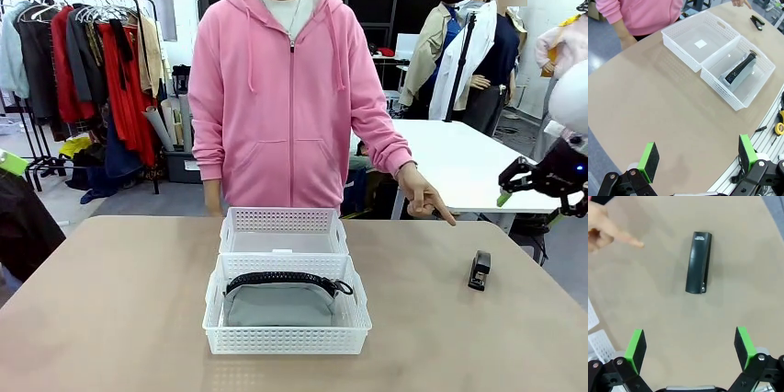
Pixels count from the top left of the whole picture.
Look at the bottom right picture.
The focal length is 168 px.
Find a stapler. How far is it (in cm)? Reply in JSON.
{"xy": [698, 262], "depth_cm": 28.5}
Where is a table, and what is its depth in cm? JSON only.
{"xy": [756, 285], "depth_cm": 31.1}
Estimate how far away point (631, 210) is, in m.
0.353
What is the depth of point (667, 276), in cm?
35.6
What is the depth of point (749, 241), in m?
0.301
